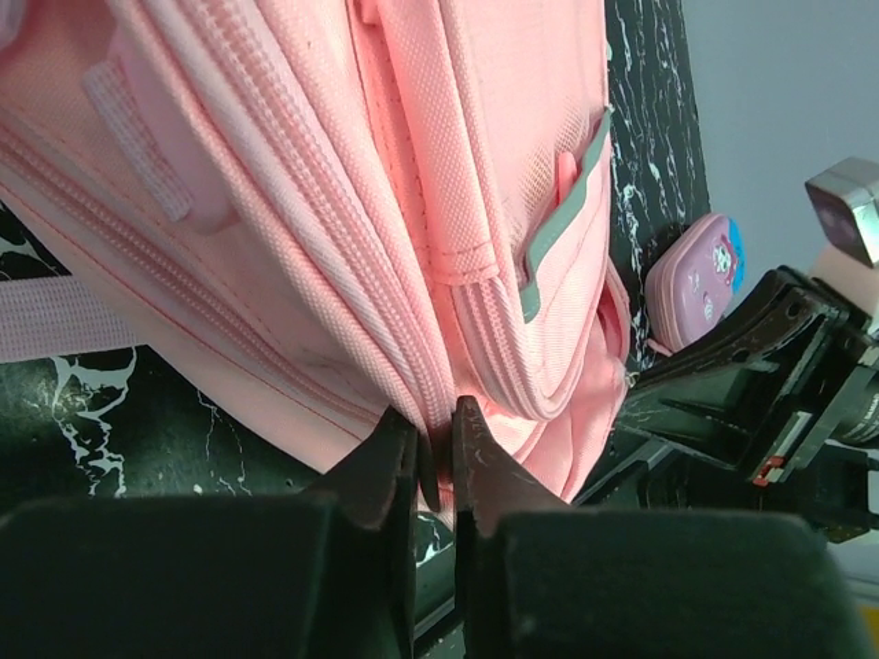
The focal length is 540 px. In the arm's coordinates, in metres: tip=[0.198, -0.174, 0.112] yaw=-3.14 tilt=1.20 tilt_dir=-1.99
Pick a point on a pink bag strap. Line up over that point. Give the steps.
Pink bag strap: pixel (50, 315)
Where the gripper would land: (252, 405)
Error right in the image ~ -0.073 m
Error up in the image ~ 0.027 m
Image right, in the arm's axes = (cos(yaw), sin(yaw)) = (cos(-3.14), sin(-3.14)) = (-1.000, -0.002)
Image up, in the arm's axes = (-sin(yaw), cos(yaw)) = (0.002, -1.000)
Move = error right * image right + error up * image up = -0.073 * (-1.000, -0.002) + 0.027 * (0.002, -1.000) = (0.073, -0.027) m
New position = tip + move = (0.198, -0.174) + (0.073, -0.027) = (0.271, -0.201) m
Distance to move = sqrt(0.073**2 + (-0.027)**2) = 0.078 m
Lined up before moving (within 0.02 m)? 0.078 >= 0.02, so no
